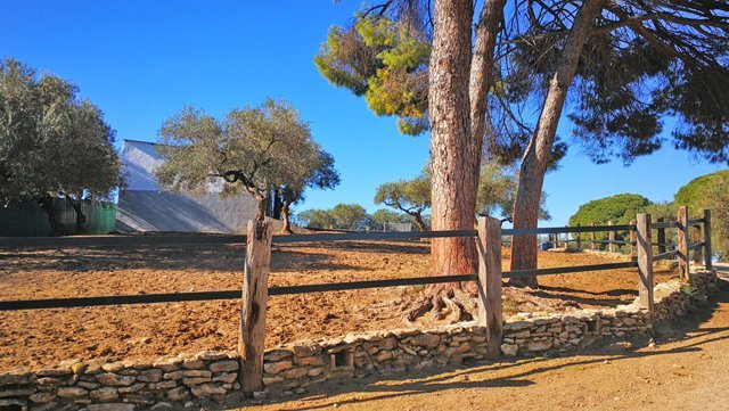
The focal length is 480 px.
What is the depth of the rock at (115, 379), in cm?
376.6
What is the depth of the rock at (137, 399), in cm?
380.3
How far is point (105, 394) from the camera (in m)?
3.736
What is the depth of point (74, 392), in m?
3.672
